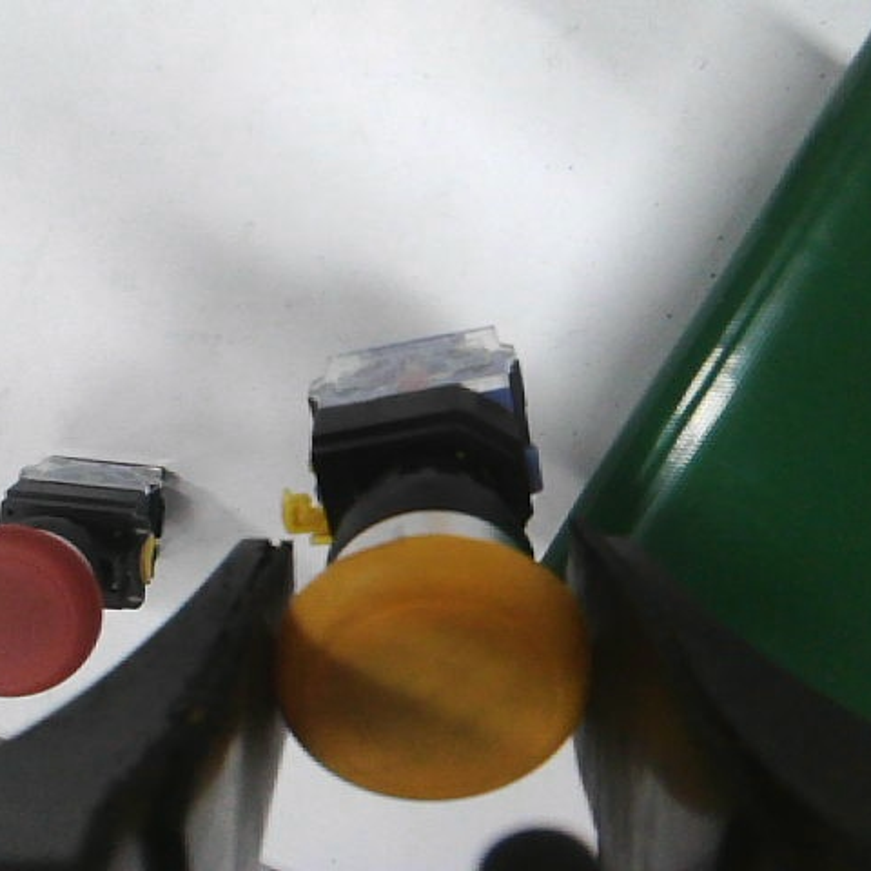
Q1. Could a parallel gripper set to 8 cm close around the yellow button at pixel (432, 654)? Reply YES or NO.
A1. YES

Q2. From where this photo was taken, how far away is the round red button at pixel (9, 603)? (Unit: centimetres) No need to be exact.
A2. Approximately 19 cm.

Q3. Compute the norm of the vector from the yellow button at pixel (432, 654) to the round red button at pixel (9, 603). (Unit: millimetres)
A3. About 123 mm, straight-line.

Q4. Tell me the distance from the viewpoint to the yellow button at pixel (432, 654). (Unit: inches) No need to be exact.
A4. Estimated at 4 in.

